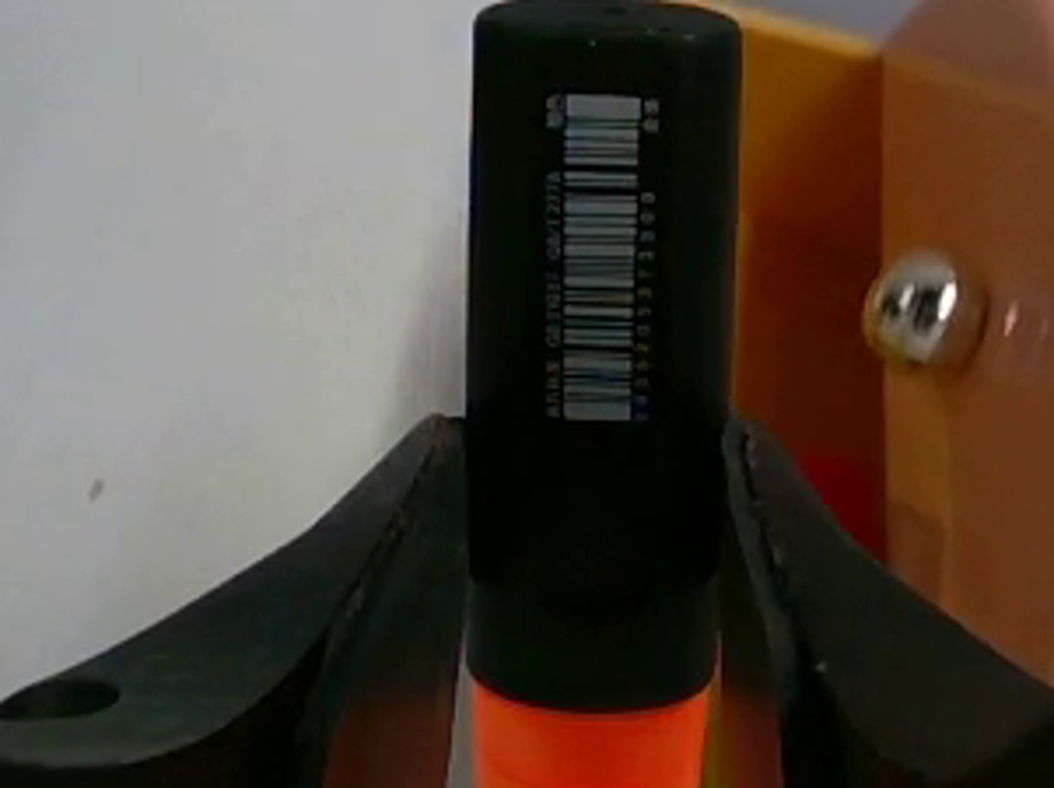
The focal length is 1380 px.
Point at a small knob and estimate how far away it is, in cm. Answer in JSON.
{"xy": [922, 306], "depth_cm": 25.4}
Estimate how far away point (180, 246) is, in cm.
46.3
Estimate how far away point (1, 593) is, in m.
0.39
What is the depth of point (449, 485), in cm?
12.7
